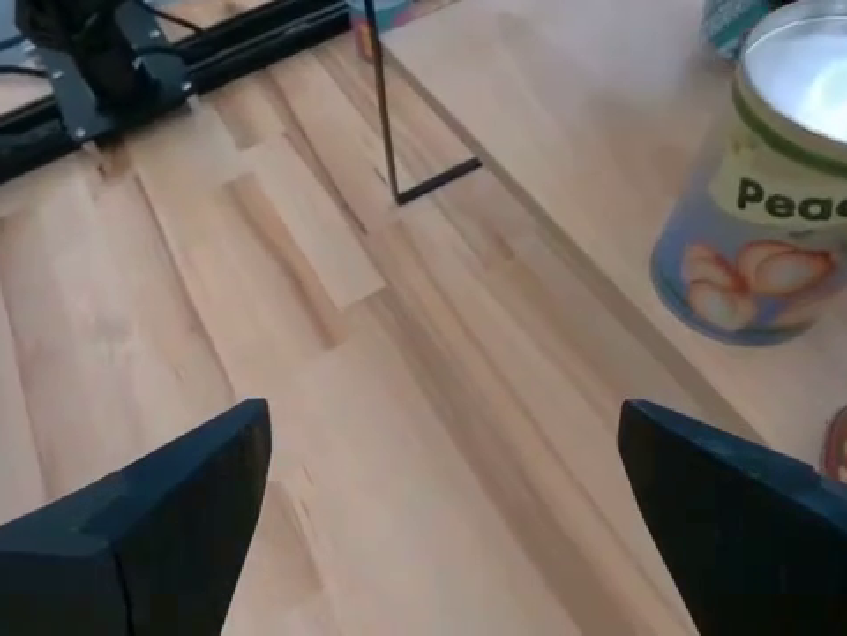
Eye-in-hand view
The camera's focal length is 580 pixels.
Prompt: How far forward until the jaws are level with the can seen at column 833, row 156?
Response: 5.8 cm

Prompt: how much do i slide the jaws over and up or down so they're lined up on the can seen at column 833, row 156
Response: right: 10.2 cm, up: 4.4 cm

